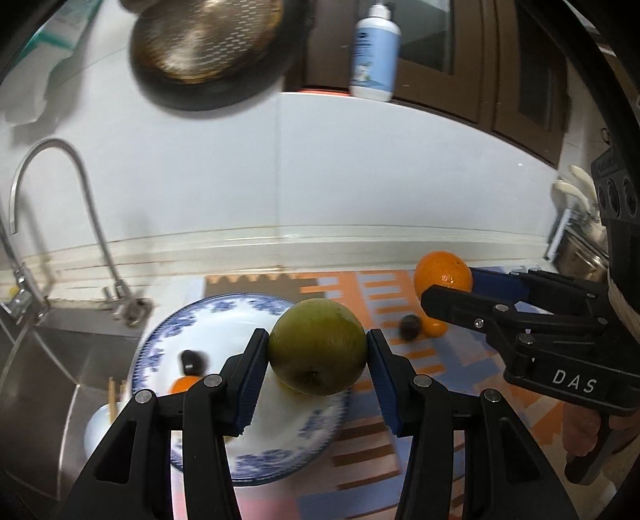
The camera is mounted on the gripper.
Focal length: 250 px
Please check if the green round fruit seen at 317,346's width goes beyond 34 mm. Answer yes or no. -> Yes
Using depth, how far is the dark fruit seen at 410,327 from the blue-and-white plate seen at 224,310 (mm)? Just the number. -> 215
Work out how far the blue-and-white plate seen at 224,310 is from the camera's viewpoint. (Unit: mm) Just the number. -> 275
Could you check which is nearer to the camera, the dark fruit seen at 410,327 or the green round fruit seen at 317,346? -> green round fruit
